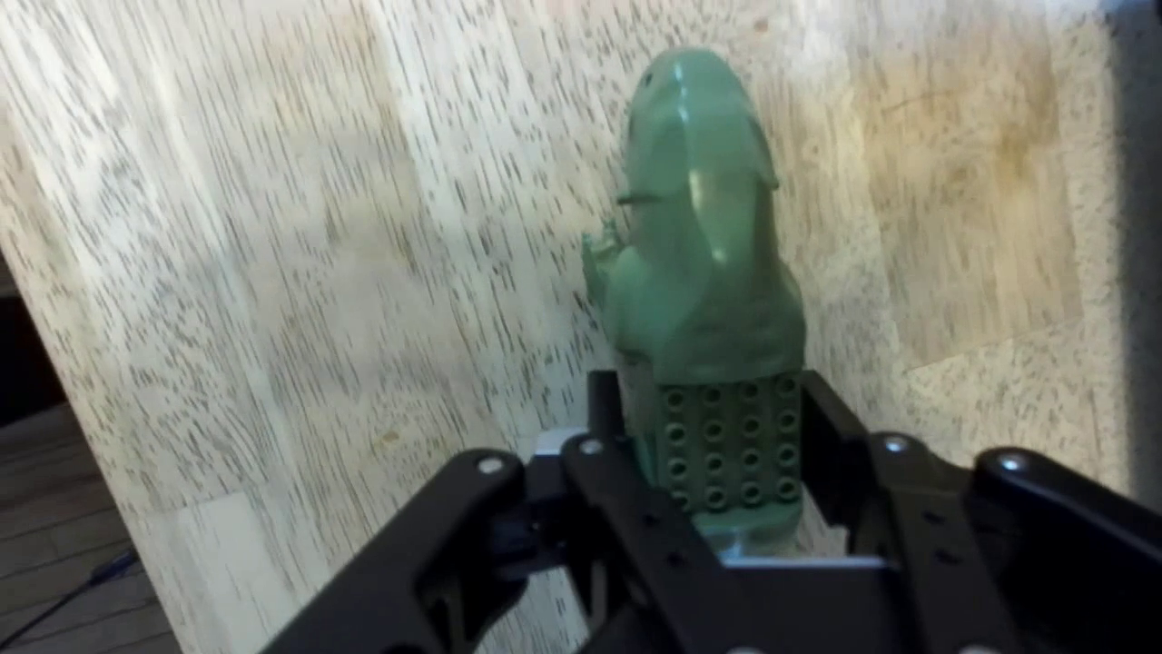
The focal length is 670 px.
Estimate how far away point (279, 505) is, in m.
0.19
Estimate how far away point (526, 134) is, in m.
0.18
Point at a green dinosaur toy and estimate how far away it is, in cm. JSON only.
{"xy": [692, 287], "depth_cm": 12.9}
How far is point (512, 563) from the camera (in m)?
0.12
